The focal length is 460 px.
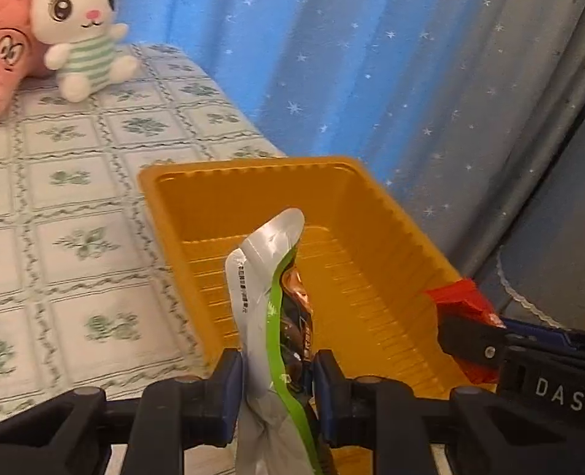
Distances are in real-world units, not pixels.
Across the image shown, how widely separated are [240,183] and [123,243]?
0.370 feet

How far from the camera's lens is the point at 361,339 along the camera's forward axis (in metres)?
0.367

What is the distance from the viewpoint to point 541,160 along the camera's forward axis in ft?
3.628

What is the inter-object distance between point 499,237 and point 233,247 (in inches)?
43.15

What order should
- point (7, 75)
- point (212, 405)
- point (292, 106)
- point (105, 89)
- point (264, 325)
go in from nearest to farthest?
point (212, 405) → point (264, 325) → point (7, 75) → point (105, 89) → point (292, 106)

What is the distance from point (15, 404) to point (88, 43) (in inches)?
16.70

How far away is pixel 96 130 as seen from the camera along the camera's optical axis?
47.6 cm

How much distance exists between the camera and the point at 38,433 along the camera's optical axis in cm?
7.5

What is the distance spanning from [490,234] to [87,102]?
1.137m

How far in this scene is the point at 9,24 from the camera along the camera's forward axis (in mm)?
433

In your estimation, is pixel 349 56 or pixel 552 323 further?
pixel 552 323

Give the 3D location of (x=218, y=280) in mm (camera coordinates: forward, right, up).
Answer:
(370, -60, -35)

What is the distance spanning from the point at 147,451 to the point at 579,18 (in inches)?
47.71

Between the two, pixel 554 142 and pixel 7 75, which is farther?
pixel 554 142

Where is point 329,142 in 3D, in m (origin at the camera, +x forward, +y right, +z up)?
(1.020, 0.084, 0.214)

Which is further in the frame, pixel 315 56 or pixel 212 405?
pixel 315 56

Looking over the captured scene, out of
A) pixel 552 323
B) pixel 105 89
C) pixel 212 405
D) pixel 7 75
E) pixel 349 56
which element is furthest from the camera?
pixel 552 323

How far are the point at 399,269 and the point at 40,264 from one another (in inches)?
11.78

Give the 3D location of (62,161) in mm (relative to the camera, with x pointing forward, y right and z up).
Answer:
(419, -231, 78)

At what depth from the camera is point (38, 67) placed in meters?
0.508

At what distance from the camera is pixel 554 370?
131 mm

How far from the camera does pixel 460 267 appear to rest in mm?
1385

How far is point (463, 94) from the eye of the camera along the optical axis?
1.036 meters
